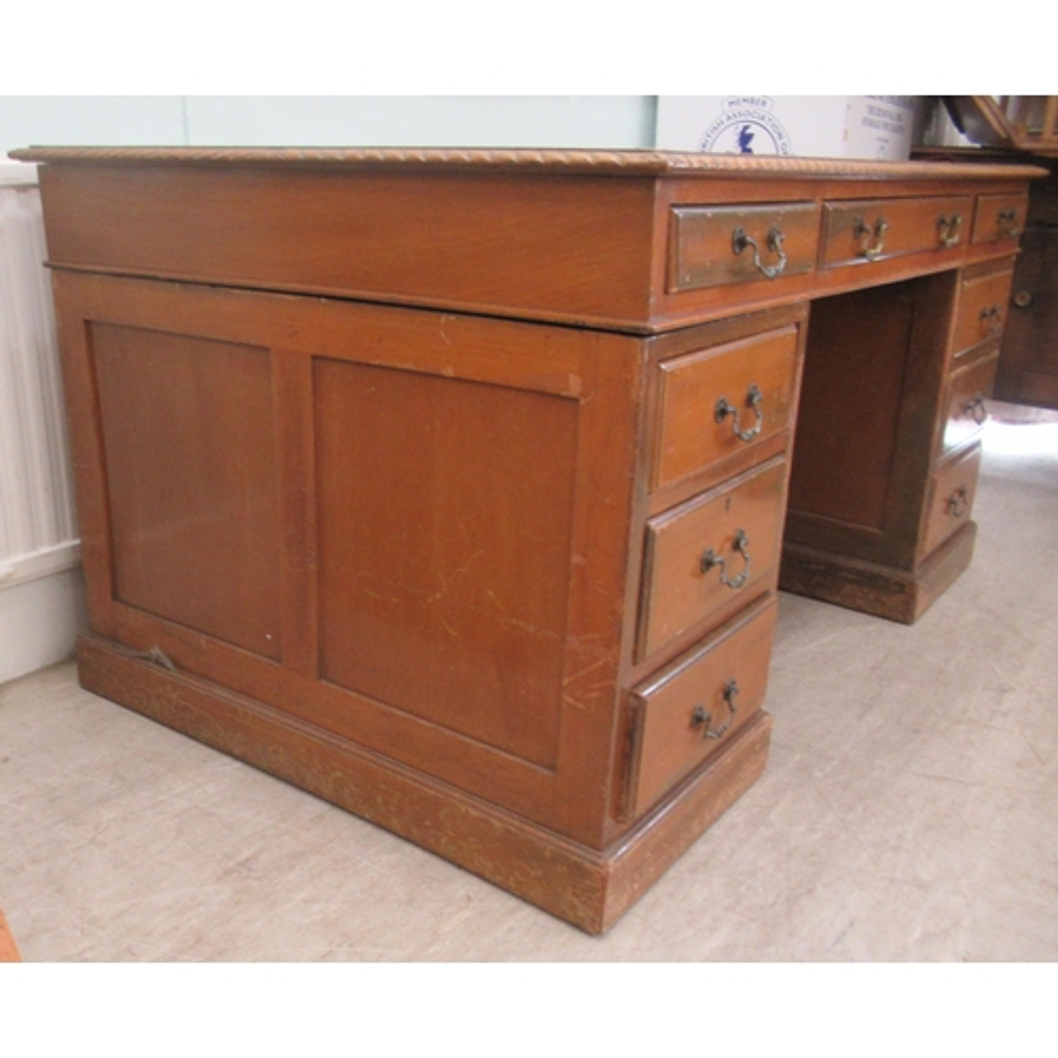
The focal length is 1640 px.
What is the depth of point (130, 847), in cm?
193.4
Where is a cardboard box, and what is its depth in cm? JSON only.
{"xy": [790, 125], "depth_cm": 295.9}
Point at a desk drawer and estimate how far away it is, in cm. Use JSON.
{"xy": [697, 705], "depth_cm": 192.2}
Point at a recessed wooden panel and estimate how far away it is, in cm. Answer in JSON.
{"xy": [447, 546], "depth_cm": 185.0}
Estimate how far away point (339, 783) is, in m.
2.017
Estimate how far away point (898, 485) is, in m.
2.684
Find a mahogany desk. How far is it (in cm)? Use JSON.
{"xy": [515, 462], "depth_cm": 177.2}
